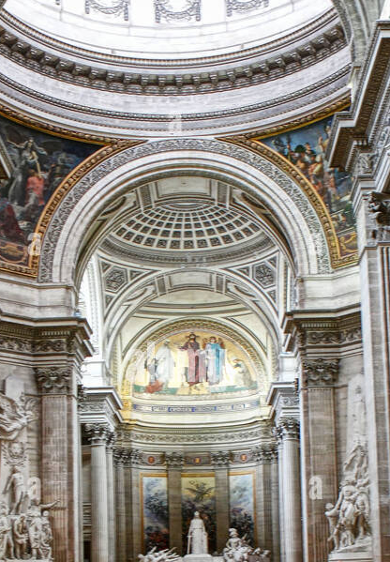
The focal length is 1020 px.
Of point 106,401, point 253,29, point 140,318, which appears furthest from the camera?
point 140,318

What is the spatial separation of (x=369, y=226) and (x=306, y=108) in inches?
614

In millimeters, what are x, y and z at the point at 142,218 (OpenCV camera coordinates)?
(-2345, -2720, 45833)

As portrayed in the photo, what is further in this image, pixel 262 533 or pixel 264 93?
pixel 262 533

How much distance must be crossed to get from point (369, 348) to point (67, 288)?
17.2m

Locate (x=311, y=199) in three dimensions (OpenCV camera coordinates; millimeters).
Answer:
(3892, -2674, 34885)

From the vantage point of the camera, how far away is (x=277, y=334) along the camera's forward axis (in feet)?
155

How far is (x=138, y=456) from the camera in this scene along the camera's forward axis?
53616mm

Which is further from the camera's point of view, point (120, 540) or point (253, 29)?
point (120, 540)

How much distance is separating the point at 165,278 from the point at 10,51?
61.0 feet

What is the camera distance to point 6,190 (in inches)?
1339

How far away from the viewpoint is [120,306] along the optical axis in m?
49.1

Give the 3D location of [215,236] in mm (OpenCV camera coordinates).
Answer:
(913, -1961, 47373)

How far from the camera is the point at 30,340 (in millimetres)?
33897

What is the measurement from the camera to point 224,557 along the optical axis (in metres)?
43.5

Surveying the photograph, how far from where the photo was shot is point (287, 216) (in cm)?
3518

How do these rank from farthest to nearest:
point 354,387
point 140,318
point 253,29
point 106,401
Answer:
point 140,318
point 106,401
point 253,29
point 354,387

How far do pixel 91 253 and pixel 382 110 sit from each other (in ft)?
67.1

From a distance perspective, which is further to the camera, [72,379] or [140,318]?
[140,318]

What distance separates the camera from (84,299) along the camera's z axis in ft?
153

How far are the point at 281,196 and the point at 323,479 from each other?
9.89m

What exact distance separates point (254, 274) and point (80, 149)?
14.5 m

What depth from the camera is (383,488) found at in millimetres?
18180
